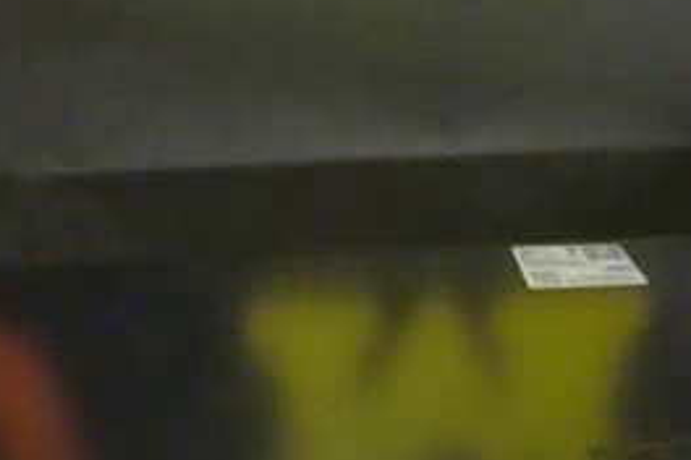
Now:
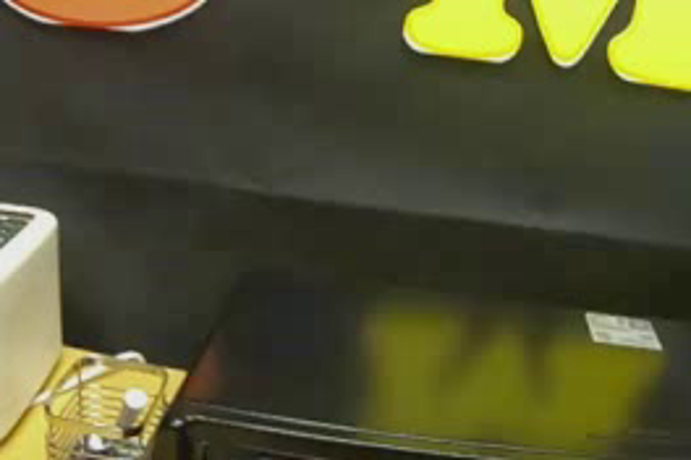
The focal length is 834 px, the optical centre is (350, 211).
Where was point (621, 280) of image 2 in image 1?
[569, 204]
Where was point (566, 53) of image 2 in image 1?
out of view
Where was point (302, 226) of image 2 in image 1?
[134, 210]
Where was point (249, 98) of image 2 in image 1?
[35, 55]
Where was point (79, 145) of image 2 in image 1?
out of view
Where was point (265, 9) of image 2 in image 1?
out of view
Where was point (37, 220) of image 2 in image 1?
out of view
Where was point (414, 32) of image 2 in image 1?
out of view
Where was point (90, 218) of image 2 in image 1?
out of view
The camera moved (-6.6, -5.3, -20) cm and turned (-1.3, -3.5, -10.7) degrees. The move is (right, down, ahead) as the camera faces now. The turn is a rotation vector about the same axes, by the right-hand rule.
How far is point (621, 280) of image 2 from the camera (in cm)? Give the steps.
Match in image 1: (569, 204)
Lens distortion: too large to triangulate
Depth ≈ 76.9 cm
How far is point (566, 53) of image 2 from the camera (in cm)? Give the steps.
Match in image 1: out of view, so can't triangulate
Depth ≈ 73.8 cm
